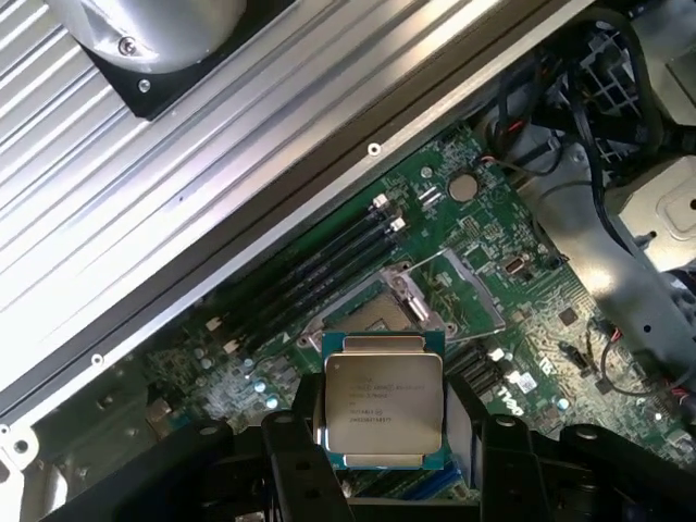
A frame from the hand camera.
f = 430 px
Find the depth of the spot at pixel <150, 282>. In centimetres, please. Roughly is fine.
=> The depth is 16cm.
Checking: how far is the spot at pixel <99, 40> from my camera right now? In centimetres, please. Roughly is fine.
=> 29cm.
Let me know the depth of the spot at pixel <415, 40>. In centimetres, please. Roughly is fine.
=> 32cm from the camera.
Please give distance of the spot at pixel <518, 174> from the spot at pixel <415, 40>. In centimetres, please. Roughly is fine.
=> Somewhere around 13cm.
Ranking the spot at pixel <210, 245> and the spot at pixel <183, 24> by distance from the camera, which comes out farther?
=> The spot at pixel <183, 24> is farther.
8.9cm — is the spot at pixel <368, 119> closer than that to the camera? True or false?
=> False.
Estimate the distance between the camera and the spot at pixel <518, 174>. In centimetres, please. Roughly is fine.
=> It's about 32cm away.
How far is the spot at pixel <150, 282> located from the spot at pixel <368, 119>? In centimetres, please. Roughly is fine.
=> Somewhere around 10cm.
